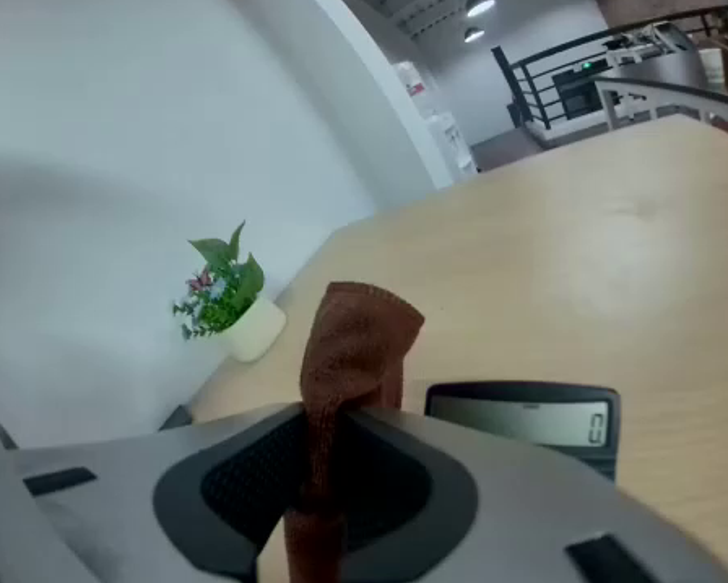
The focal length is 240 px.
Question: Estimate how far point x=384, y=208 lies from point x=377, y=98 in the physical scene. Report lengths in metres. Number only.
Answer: 0.519

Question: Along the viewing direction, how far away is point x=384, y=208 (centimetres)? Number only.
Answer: 119.5

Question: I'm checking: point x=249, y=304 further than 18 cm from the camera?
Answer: yes

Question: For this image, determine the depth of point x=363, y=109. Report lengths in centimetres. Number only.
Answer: 93.8

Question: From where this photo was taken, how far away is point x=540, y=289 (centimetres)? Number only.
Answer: 23.7

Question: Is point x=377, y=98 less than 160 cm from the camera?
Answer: yes

